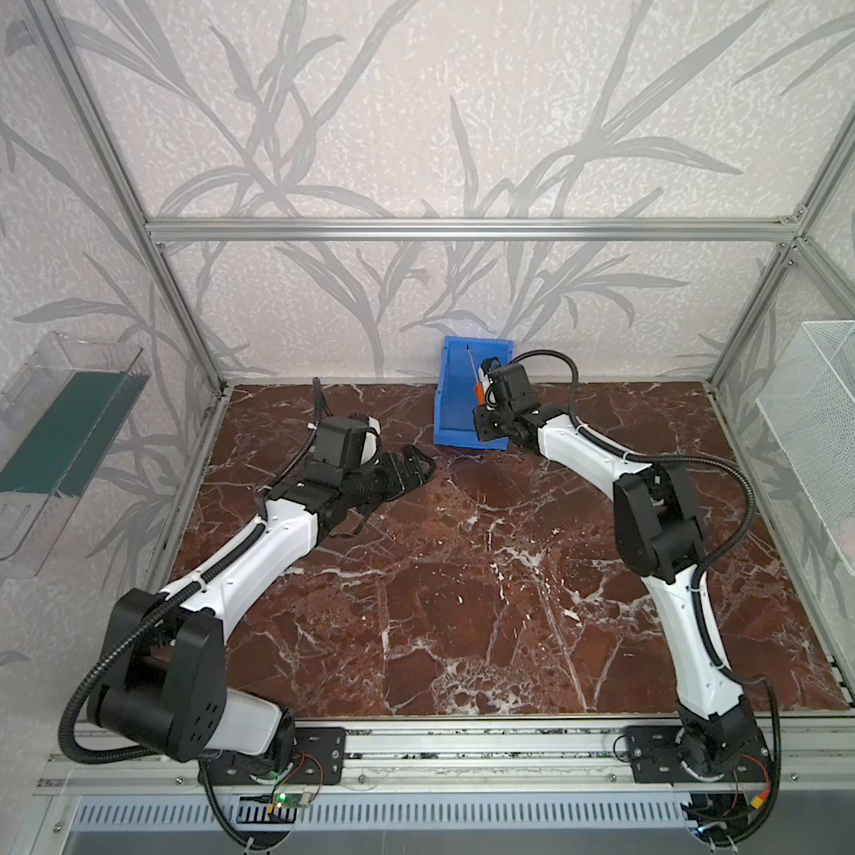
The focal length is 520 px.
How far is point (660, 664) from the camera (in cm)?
83.9
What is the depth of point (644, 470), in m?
0.644
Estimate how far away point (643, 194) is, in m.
0.942
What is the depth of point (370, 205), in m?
0.952
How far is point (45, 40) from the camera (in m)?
0.723
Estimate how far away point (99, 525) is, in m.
0.874
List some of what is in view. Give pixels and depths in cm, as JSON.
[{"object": "horizontal aluminium frame bar", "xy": [157, 229], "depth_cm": 95.5}]
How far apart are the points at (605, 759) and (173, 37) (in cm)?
121.6
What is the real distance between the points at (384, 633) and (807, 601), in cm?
76.4
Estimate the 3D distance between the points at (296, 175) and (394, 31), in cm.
27.4
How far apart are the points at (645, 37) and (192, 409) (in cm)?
109.6
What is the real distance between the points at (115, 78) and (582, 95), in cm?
71.1
